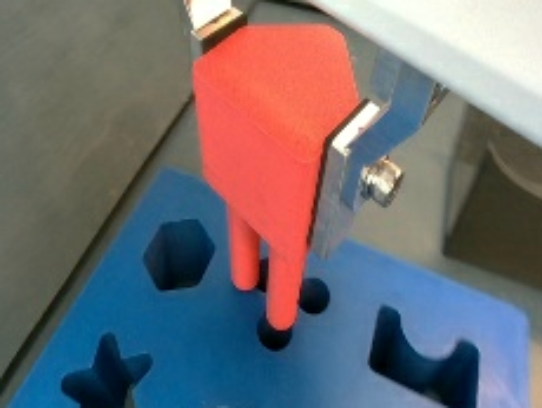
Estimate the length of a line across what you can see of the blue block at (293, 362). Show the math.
True size ≈ 24.6 cm
Edges: (38, 362), (526, 362)
Apparent size = 526 - 38 = 488 px
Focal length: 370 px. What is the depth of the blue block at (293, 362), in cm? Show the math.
Depth = focal length * true size / apparent size = 370 * 24.6 / 488 = 18.7 cm
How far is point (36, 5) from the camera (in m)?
0.274
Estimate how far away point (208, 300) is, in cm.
20.4
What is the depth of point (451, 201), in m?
0.292
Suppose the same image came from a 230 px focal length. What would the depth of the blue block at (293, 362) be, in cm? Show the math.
Depth = focal length * true size / apparent size = 230 * 24.6 / 488 = 11.6 cm
